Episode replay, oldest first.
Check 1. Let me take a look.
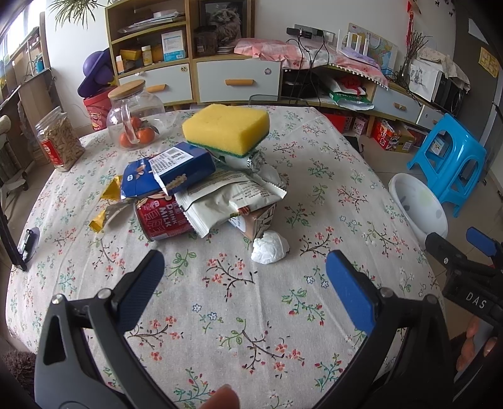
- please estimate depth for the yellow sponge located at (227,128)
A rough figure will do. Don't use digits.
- eighteen centimetres
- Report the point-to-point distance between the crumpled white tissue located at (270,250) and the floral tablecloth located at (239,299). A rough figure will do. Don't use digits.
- six centimetres
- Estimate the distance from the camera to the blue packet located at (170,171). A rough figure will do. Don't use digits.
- seventeen centimetres
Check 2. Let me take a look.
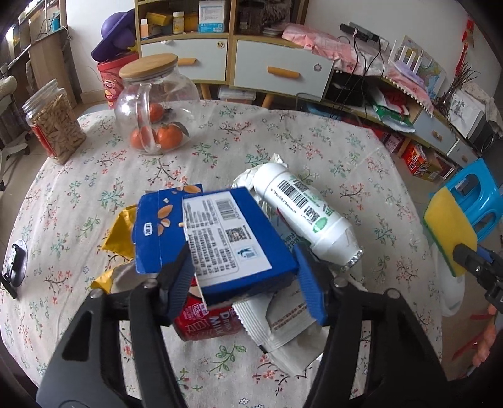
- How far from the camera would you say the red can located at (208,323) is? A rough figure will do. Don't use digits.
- eleven centimetres
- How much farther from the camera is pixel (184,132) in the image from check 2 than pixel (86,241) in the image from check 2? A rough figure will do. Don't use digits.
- nine centimetres
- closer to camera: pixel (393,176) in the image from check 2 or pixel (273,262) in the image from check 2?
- pixel (273,262) in the image from check 2
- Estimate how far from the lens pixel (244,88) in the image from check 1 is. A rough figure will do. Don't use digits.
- seventy-six centimetres
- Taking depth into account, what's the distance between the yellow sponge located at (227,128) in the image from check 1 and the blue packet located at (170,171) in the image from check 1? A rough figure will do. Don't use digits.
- seven centimetres
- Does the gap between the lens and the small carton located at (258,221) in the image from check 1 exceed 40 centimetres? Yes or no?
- no
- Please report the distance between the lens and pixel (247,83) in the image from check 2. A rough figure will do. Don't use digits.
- sixty-six centimetres
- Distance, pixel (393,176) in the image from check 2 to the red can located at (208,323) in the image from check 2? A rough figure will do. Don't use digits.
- thirty-nine centimetres
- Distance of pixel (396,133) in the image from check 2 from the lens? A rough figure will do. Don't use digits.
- eighty-three centimetres
